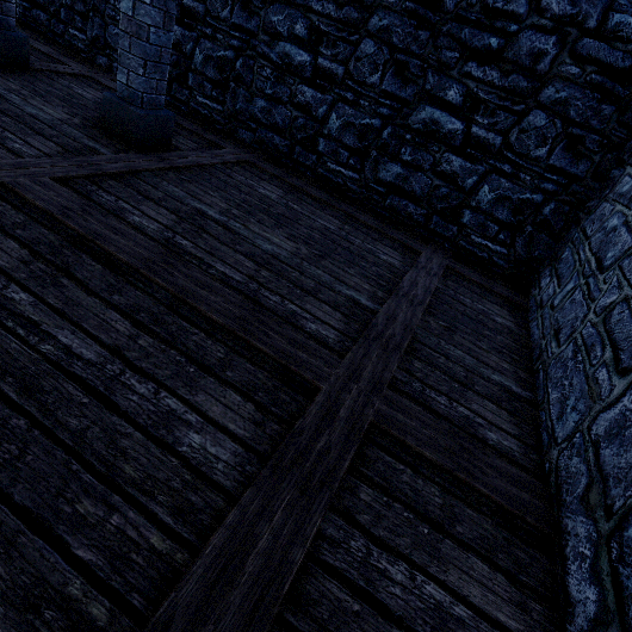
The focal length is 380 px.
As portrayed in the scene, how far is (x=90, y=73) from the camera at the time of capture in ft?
19.1

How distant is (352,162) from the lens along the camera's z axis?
518 centimetres

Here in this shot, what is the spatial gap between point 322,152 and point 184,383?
435 centimetres

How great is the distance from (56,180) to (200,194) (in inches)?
46.5

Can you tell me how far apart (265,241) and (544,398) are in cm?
259

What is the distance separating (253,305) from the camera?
8.36 ft

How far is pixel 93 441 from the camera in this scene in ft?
5.04

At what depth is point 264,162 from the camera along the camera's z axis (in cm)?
527

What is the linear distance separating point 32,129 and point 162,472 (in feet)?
12.5

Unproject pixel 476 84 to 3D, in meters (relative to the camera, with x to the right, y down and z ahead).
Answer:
(1.89, -2.73, 4.35)

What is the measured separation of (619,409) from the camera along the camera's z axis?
1988mm

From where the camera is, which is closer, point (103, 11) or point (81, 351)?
point (81, 351)

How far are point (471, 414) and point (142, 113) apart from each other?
423 centimetres

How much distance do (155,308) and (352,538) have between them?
1.59 meters

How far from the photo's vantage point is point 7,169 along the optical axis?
9.27ft

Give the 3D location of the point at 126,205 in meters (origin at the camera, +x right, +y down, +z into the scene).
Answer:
(-1.53, -0.90, 3.08)

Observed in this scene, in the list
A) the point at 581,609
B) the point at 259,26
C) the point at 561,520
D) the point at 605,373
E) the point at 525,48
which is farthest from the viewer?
the point at 259,26

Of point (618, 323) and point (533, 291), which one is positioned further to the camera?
point (533, 291)

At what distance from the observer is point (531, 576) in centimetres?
174

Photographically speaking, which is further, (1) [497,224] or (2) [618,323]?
(1) [497,224]

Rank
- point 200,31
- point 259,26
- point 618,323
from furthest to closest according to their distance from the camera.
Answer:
1. point 200,31
2. point 259,26
3. point 618,323

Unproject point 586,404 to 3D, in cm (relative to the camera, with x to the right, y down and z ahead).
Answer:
(163, 53, 229)

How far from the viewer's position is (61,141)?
3605mm
